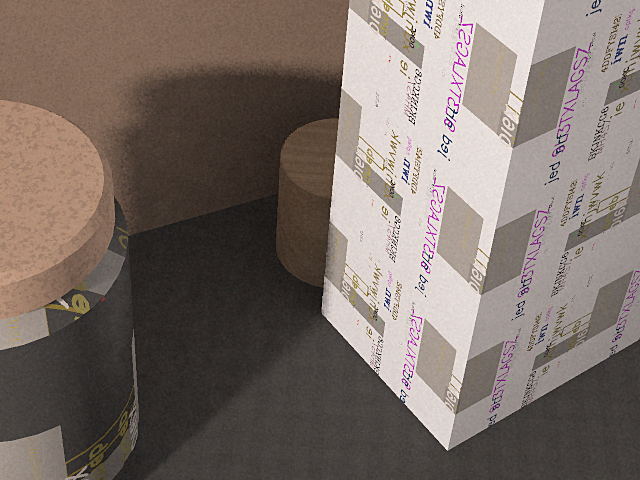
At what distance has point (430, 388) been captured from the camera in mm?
391

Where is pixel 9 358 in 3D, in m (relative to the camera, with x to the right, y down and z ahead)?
(-0.072, 0.027, 0.309)

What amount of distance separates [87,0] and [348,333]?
131 millimetres

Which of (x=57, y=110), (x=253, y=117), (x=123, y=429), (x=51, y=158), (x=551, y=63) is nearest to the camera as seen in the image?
(x=551, y=63)

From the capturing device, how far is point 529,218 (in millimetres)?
338

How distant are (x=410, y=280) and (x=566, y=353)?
0.062 meters

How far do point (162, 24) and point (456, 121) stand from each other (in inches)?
4.48

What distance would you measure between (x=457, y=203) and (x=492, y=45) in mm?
51

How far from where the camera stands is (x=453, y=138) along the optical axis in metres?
0.331

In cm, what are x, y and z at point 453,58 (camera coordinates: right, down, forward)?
(3.2, -4.3, 31.8)

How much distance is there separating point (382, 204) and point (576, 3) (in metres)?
0.100

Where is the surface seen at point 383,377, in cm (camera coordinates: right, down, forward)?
(2.0, 4.3, 41.4)

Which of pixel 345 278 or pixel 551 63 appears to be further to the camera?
pixel 345 278

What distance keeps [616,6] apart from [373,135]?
3.33 inches

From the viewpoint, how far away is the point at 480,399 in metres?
0.389

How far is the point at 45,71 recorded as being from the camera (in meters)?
0.392

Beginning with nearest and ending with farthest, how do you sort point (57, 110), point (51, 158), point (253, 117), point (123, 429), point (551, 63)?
point (551, 63), point (51, 158), point (123, 429), point (57, 110), point (253, 117)

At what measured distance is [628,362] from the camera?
42.7 cm

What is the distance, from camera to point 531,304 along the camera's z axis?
0.370 m

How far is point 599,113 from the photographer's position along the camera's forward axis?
0.327 metres

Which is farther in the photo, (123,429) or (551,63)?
(123,429)

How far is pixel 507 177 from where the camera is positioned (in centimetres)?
31.9
